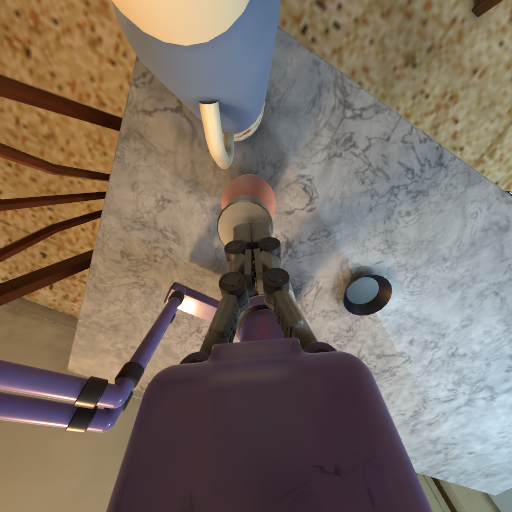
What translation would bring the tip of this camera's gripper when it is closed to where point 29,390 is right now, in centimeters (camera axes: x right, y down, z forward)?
(-18.0, 11.6, 3.1)

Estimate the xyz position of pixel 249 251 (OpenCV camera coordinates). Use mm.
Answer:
(-4, -2, 111)

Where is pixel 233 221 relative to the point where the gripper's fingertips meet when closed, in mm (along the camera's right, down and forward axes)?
(-14, -17, 14)

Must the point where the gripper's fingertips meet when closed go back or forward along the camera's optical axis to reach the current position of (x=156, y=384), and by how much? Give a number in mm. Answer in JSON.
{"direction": "back", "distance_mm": 77}

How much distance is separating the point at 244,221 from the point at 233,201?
0.054 feet

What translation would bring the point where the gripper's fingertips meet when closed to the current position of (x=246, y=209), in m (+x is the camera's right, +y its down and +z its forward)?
(-0.005, -0.025, 0.011)

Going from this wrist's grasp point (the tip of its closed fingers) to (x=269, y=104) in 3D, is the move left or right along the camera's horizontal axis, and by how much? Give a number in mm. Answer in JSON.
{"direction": "right", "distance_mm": 24}

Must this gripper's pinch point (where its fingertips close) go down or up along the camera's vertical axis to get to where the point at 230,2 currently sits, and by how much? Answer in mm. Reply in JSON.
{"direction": "up", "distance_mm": 98}

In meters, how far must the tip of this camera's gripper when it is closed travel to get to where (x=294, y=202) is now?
0.29

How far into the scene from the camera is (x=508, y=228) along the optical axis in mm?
420

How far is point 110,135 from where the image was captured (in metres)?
0.99

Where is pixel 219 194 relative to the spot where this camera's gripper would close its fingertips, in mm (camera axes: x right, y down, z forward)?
(-68, -110, 256)

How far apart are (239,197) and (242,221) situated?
0.02 m

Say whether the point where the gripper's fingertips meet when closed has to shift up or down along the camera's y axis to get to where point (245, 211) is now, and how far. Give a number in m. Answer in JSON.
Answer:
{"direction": "up", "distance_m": 0.024}

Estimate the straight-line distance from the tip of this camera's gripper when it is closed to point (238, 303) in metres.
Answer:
0.05

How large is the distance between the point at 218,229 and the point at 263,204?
40 millimetres

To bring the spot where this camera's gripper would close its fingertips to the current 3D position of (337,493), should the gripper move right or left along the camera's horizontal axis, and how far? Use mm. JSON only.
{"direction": "right", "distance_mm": 17}

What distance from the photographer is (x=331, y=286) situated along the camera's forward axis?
0.47 m

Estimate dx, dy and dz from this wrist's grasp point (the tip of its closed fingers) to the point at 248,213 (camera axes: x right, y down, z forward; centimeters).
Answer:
(-0.3, -2.2, 1.2)

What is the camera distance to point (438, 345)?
546 mm
